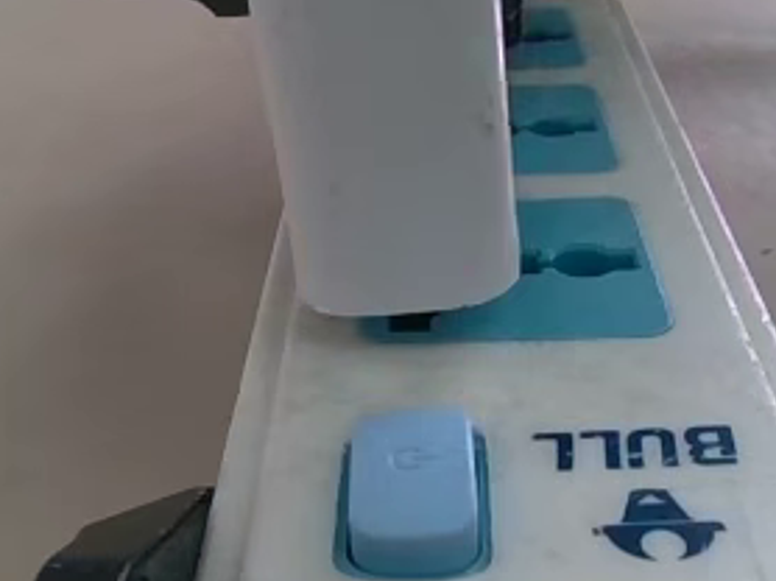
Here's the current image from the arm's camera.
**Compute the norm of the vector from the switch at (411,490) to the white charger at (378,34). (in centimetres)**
~3.7 centimetres

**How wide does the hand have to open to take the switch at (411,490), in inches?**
~0.5 inches

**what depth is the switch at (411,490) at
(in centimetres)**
~9.1 centimetres

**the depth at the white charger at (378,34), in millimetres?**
~89 millimetres

